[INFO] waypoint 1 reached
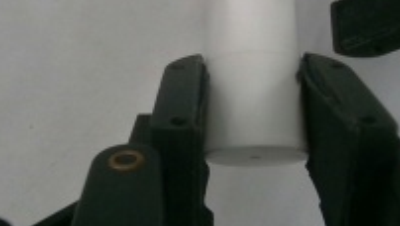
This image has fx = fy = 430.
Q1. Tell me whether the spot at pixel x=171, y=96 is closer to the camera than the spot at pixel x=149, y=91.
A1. yes

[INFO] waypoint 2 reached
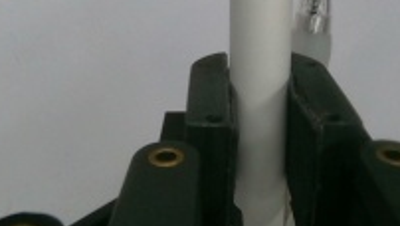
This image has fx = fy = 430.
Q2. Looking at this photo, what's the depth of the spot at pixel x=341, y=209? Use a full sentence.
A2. The camera sees the spot at pixel x=341, y=209 at a depth of 80 mm.

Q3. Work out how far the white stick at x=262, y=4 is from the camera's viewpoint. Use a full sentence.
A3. Judging by eye, the white stick at x=262, y=4 is 85 mm from the camera.

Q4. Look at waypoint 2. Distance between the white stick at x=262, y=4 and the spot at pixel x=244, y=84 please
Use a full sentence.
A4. In the real scene, the white stick at x=262, y=4 and the spot at pixel x=244, y=84 are separated by 17 mm, point to point.

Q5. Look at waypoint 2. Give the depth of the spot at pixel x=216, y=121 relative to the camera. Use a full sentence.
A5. The camera's distance to the spot at pixel x=216, y=121 comes out to 79 mm.

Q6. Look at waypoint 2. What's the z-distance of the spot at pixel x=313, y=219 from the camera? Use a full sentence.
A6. The camera is separated from the spot at pixel x=313, y=219 by 81 mm.

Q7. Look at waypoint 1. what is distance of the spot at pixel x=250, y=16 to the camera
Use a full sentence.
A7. In camera coordinates, the spot at pixel x=250, y=16 has a depth of 84 mm.

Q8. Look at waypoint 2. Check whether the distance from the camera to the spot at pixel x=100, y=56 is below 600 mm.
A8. yes

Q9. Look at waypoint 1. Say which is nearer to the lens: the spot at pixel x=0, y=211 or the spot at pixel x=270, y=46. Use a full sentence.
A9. Measured from the camera, the closer of the spot at pixel x=0, y=211 and the spot at pixel x=270, y=46 is the spot at pixel x=270, y=46.

